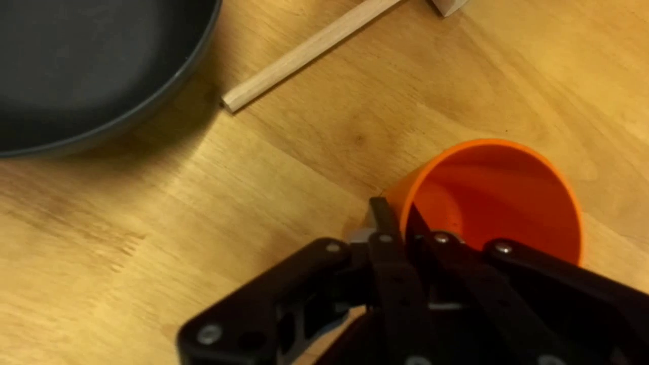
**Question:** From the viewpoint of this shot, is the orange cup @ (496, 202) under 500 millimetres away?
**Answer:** Yes.

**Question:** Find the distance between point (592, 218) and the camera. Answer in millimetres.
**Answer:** I'd estimate 265 millimetres.

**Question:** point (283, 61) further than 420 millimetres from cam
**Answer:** No.

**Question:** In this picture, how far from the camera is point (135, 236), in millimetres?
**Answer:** Looks like 197 millimetres.

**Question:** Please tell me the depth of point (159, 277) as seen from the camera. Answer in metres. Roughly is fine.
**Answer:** Maybe 0.20 metres.

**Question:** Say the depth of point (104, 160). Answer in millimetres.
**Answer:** Depth: 198 millimetres.

